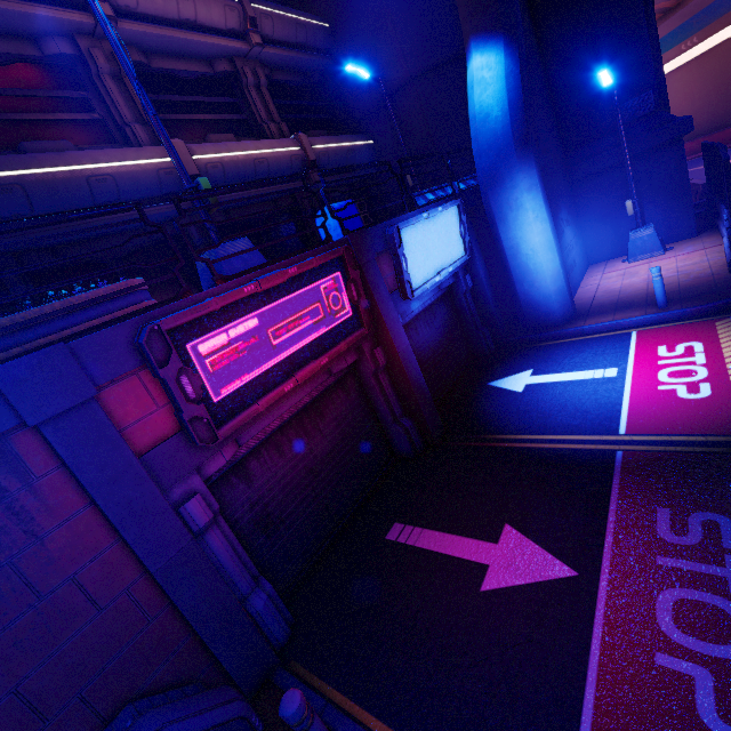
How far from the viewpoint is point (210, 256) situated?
6.00 metres

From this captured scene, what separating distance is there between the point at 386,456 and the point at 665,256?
40.2 feet

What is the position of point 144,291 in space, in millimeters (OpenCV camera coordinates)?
(-2908, -969, 4809)

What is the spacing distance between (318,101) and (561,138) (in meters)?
10.4

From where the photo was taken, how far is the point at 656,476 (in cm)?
522

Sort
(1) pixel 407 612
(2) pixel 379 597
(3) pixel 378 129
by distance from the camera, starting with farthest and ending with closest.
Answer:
(3) pixel 378 129
(2) pixel 379 597
(1) pixel 407 612

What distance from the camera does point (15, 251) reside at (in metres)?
8.00

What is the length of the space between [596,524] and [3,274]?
7.39m

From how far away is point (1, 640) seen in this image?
128 inches

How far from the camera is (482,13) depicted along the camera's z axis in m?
10.6

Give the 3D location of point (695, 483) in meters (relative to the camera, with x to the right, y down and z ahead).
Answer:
(4.40, 1.58, 4.88)

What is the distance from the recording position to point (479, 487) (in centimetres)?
649

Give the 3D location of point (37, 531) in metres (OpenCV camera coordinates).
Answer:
(-3.15, 1.59, 3.51)

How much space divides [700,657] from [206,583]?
5025mm

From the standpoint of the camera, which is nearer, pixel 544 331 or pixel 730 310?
pixel 730 310

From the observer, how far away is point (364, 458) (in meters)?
7.73

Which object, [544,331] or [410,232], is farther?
[544,331]

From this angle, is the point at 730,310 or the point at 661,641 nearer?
the point at 661,641

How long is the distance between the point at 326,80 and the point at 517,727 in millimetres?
20815

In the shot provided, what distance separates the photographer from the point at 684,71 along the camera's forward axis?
32.5 meters

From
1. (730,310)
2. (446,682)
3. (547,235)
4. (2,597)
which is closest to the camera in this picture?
(2,597)

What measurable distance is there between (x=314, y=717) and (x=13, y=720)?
8.77 feet

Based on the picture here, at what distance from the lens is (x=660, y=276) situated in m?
9.02
